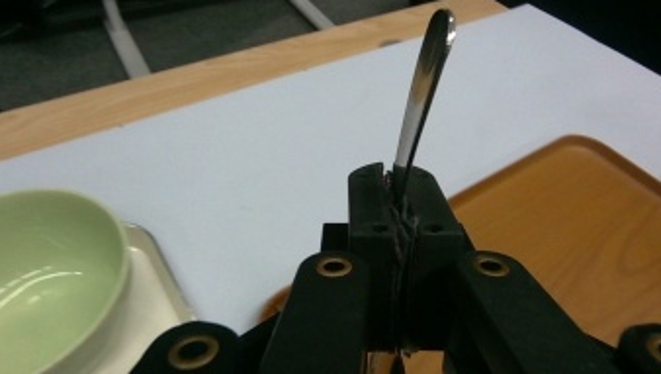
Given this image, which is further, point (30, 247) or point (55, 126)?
point (55, 126)

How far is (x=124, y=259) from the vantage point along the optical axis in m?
0.230

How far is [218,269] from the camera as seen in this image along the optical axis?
0.989 feet

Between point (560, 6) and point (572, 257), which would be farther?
point (560, 6)

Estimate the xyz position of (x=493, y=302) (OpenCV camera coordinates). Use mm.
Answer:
(24, 17, 62)

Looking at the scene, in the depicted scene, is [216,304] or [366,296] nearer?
[366,296]

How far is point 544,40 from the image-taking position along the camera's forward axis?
1.855 feet

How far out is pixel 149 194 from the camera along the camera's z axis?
13.40 inches

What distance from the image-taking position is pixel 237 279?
0.975 feet

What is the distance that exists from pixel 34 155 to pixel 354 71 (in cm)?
31.6

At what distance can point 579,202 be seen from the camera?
365mm

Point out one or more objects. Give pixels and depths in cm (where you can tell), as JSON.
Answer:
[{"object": "slim metal spoon", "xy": [421, 98]}, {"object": "bowl", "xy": [18, 282], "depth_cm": 26.7}]

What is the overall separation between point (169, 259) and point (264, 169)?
0.108 meters

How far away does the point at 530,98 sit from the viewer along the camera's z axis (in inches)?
18.54

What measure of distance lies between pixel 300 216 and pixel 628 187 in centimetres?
30.8

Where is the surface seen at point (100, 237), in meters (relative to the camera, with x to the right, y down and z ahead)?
(-0.141, 0.031, 0.266)

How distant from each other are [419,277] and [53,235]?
0.268 m

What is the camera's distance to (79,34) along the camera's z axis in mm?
1516
